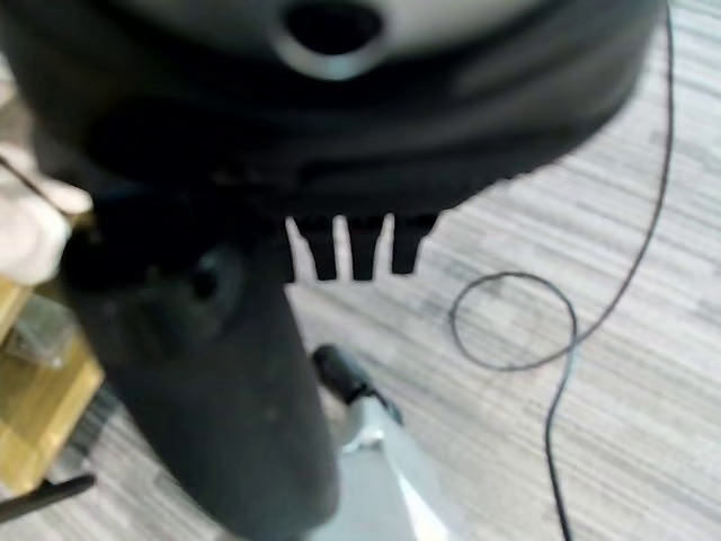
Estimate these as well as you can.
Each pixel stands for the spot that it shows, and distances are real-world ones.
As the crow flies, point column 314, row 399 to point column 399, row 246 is 6.5 cm.
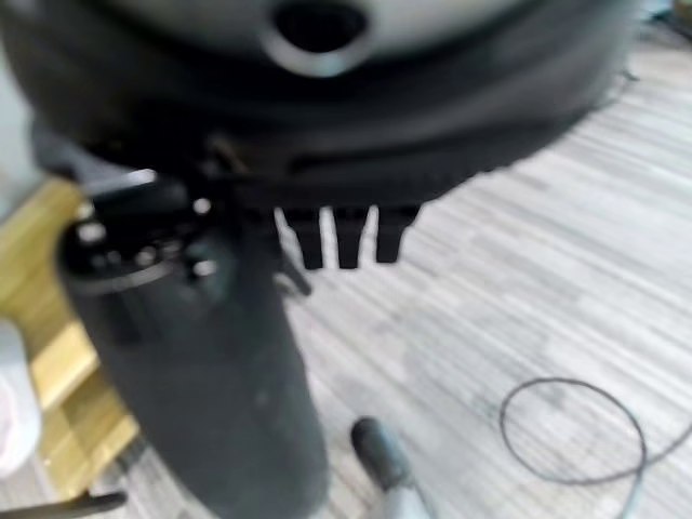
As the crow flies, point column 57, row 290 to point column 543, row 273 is 78.3 cm.
